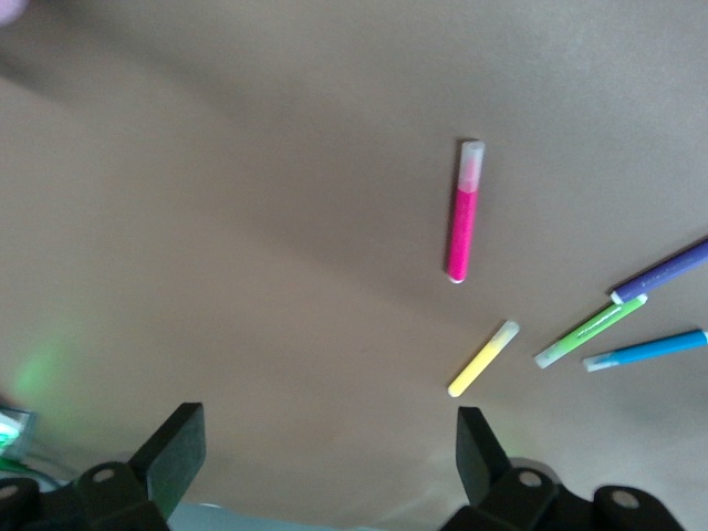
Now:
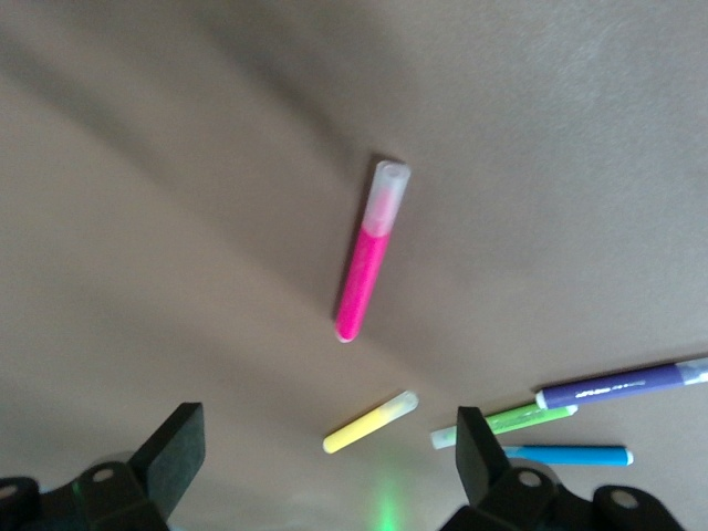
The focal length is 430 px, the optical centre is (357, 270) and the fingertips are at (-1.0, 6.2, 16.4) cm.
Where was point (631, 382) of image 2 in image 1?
[681, 262]
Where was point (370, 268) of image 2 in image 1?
[469, 217]
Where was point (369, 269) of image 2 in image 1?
[469, 218]
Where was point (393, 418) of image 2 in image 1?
[502, 348]
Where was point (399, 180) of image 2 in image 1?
[479, 150]
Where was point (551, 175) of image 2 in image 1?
[576, 120]
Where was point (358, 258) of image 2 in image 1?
[459, 212]
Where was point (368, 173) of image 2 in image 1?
[457, 152]
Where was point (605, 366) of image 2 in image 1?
[658, 255]
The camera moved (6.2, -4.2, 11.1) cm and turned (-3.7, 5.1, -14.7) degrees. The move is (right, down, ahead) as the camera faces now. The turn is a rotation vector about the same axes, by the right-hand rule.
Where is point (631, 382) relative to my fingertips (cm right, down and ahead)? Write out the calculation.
Same point in image 1: (681, 262)
Lens distortion: small
Without the rotation = (681, 262) rotated by (3.7, -5.1, 14.7) degrees = (620, 309)
Disparity in y = 309 − 382 = -73 px
Pixels from centre = 309 − 270 = 39 px
Depth = (focal length × move down − pixels from centre × move ahead) / disparity = (430 × (-4.2) − 39 × 11.1) / (-73) = (-1806 − 432.9) / (-73) = -2238.9 / (-73) = 30.7 cm
Right of the camera ≈ 19.8 cm
Down from the camera ≈ 8.1 cm
Offset = (right, down, depth) − fingertips = (19.8, 8.1, 30.7) − (-1.0, 6.2, 16.4) = (20.8, 1.9, 14.3) cm
Between the fingers? no
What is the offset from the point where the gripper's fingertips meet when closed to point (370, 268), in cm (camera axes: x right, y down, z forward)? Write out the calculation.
Same point in image 1: (469, 217)
Lens distortion: small
Without the rotation = (469, 217) rotated by (3.7, -5.1, 14.7) degrees = (443, 215)
Disparity in x = 443 − 370 = 73 px
Pixels from centre = 443 − 357 = 86 px
Depth = (focal length × move right − pixels from centre × move ahead) / disparity = (430 × 6.2 − 86 × 11.1) / 73 = (2666 − 954.6) / 73 = 1711.4 / 73 = 23.4 cm
Right of the camera = (x − centre x) × depth / focal length = (370 − 357) × 23.4 / 430 = 0.7 cm
Down from the camera = (y − centre y) × depth / focal length = (268 − 270) × 23.4 / 430 = -0.1 cm
Offset = (right, down, depth) − fingertips = (0.7, -0.1, 23.4) − (-1.0, 6.2, 16.4) = (1.7, -6.3, 7.0) cm
Between the fingers? no
